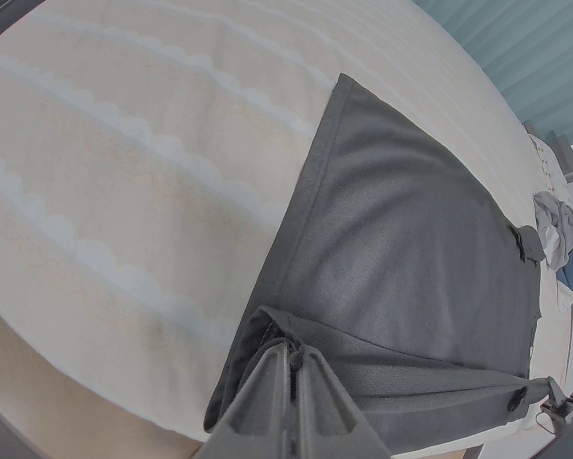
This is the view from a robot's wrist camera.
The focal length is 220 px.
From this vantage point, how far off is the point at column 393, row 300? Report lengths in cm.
Estimated at 14.9 cm.
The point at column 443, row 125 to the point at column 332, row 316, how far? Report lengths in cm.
I get 31.9 cm.
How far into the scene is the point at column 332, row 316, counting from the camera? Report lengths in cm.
I'd say 13.2 cm.
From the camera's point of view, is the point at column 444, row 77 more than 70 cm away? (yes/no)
no
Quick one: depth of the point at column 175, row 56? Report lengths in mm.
143 mm from the camera.
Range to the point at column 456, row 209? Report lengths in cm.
The depth is 20.7 cm.
